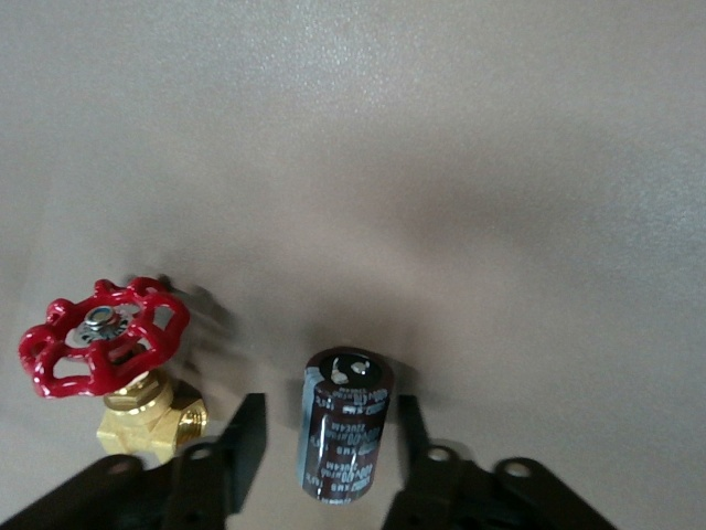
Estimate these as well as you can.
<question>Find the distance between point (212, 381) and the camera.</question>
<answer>7.0in</answer>
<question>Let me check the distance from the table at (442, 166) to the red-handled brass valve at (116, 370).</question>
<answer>4.6in</answer>
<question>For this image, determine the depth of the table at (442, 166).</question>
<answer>5.2in</answer>
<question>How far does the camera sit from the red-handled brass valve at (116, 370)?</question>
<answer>5.1in</answer>
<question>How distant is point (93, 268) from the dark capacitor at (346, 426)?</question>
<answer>4.7in</answer>
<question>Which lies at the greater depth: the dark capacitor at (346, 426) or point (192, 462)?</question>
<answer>The dark capacitor at (346, 426)</answer>
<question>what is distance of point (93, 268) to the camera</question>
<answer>6.7in</answer>
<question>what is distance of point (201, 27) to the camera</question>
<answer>5.2in</answer>
